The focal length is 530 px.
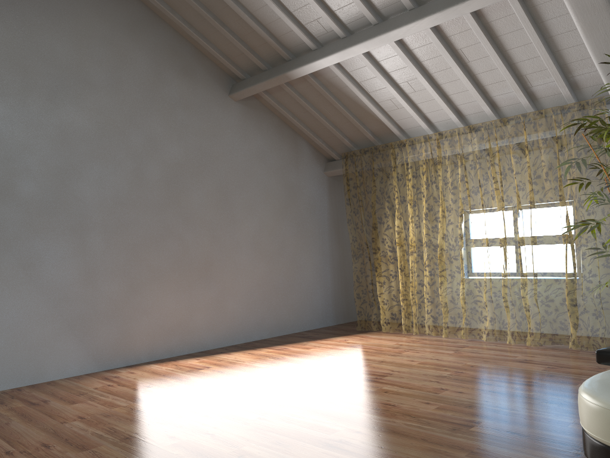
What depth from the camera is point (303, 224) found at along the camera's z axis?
7816 millimetres

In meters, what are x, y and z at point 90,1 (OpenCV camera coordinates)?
(-2.32, -2.46, 5.72)

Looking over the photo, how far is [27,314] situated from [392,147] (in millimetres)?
22073

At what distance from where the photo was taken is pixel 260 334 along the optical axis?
23.3ft

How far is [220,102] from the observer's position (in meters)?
6.87

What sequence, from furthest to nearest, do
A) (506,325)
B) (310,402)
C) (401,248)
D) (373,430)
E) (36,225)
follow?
(401,248), (506,325), (36,225), (310,402), (373,430)

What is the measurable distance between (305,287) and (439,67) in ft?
11.8

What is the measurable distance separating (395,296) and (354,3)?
12.7 meters

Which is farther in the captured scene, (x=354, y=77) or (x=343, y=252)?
(x=343, y=252)

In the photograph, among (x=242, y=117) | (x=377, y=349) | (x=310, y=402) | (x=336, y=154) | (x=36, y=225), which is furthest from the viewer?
(x=336, y=154)

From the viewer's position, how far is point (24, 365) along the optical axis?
16.5 feet

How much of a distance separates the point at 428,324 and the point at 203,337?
10.1 metres

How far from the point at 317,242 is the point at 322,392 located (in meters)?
3.88

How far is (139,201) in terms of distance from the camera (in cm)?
597

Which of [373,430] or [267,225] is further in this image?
[267,225]

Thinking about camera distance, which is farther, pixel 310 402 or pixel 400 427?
pixel 310 402

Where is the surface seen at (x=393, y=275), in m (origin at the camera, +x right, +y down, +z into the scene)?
(2.85, 1.50, 16.99)

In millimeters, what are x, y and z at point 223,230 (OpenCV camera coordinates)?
(-1050, 19, 6771)

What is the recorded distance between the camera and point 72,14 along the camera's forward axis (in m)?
5.57

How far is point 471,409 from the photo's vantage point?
3663 millimetres

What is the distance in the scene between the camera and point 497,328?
13.9 meters

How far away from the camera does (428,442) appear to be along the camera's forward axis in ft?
10.1

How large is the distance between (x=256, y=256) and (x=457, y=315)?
957 centimetres
